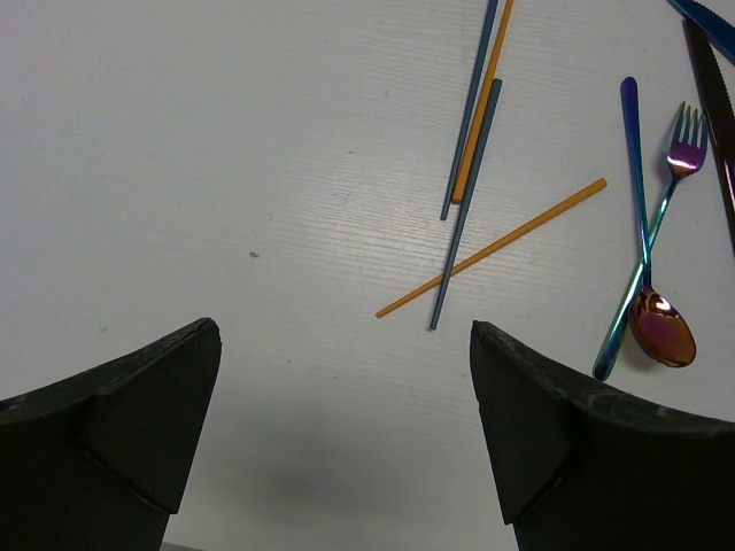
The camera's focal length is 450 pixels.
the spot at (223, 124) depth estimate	13 in
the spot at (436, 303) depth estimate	12 in
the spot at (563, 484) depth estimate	3 in
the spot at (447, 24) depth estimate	13 in
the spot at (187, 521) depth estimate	12 in
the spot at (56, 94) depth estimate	13 in
